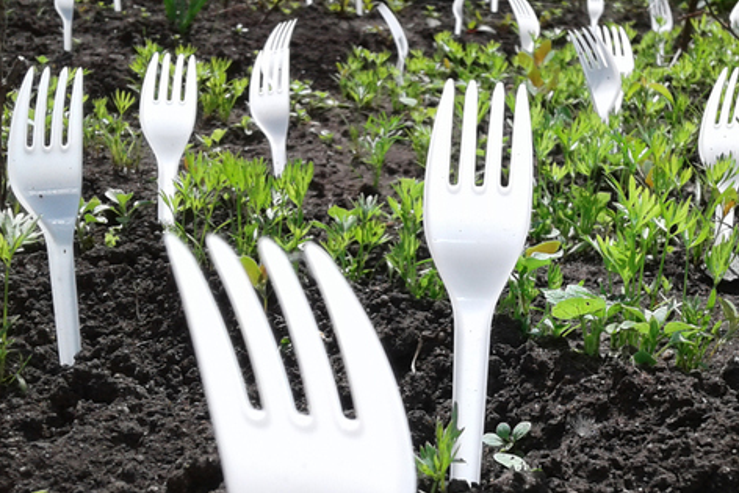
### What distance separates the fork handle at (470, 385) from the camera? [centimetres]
That's 31.1cm.

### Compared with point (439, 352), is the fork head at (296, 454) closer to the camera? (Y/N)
Y

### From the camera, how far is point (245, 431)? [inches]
Its depth is about 8.7in.

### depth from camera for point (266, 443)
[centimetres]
The camera is 22.3cm from point (266, 443).

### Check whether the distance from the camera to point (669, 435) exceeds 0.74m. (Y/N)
N

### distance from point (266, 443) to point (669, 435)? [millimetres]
It's about 143mm.

